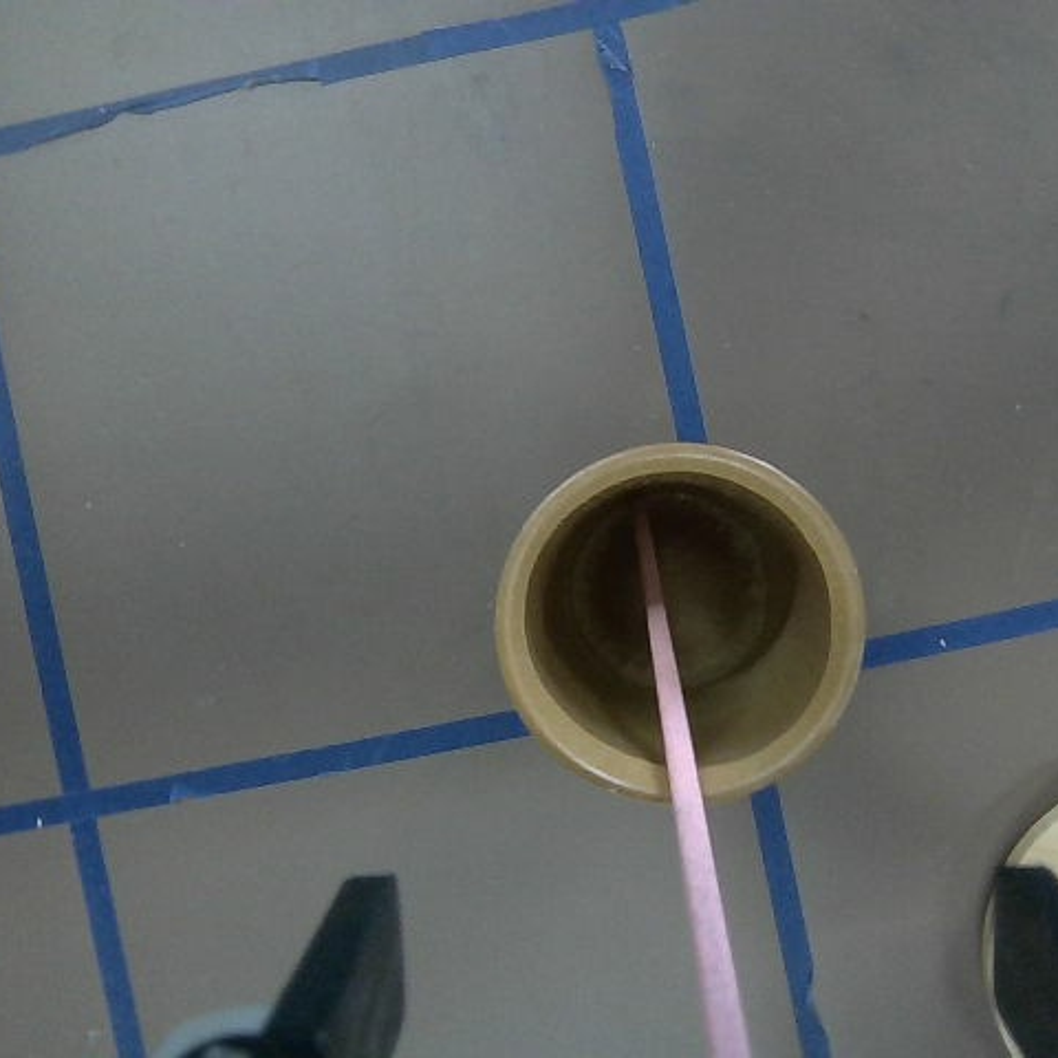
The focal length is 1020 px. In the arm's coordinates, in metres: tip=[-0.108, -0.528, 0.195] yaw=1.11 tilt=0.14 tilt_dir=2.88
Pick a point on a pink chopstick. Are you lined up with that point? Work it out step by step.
Pink chopstick: at (682, 816)
Spot straight below the gripper: (682, 831)
Gap right in the image: about 0.000 m
Gap up in the image: about 0.002 m
Image right, in the arm's axes = (cos(yaw), sin(yaw)) = (cos(1.11), sin(1.11)) = (0.445, 0.896)
Image up, in the arm's axes = (-sin(yaw), cos(yaw)) = (-0.896, 0.445)
Move = gap right * image right + gap up * image up = 0.000 * (0.445, 0.896) + 0.002 * (-0.896, 0.445) = (-0.002, 0.001) m
Target = tip + move = (-0.108, -0.528) + (-0.002, 0.001) = (-0.110, -0.527) m
Length of the move = sqrt((-0.002)^2 + 0.001^2) = 0.002 m
Lined up (within 0.02 m)? 0.002 < 0.02, so yes
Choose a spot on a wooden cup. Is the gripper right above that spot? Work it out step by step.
Wooden cup: at (523, 640)
Spot straight below the gripper: (682, 831)
Gap right in the image: about -0.034 m
Gap up in the image: about 0.038 m
Image right, in the arm's axes = (cos(yaw), sin(yaw)) = (cos(1.11), sin(1.11)) = (0.445, 0.896)
Image up, in the arm's axes = (-sin(yaw), cos(yaw)) = (-0.896, 0.445)
Move = gap right * image right + gap up * image up = -0.034 * (0.445, 0.896) + 0.038 * (-0.896, 0.445) = (-0.049, -0.014) m
Target = tip + move = (-0.108, -0.528) + (-0.049, -0.014) = (-0.157, -0.542) m
Length of the move = sqrt((-0.049)^2 + (-0.014)^2) = 0.051 m
Lined up (within 0.02 m)? 0.051 >= 0.02, so no
